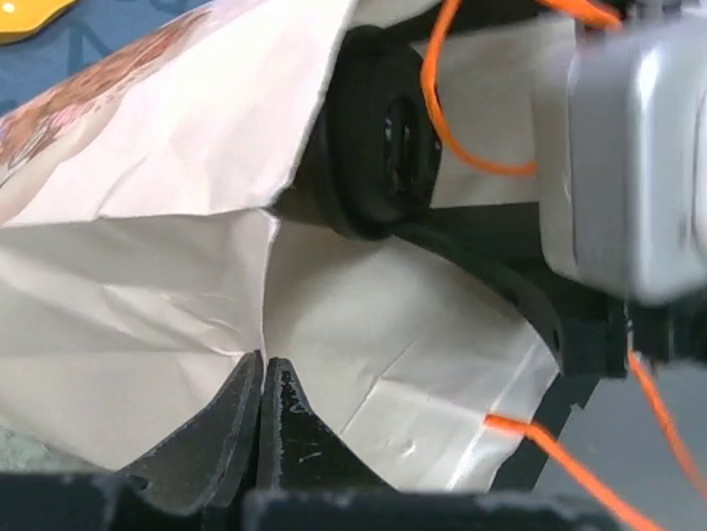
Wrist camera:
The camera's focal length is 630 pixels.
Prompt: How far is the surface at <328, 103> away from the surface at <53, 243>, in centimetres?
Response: 11.2 centimetres.

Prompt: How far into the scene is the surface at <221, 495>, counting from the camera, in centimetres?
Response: 6.9 centimetres.

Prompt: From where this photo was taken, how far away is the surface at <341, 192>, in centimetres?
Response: 24.3 centimetres.

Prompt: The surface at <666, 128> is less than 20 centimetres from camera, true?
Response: Yes.

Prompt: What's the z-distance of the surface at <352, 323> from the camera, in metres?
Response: 0.271 metres.

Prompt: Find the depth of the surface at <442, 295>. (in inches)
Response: 10.9 inches.

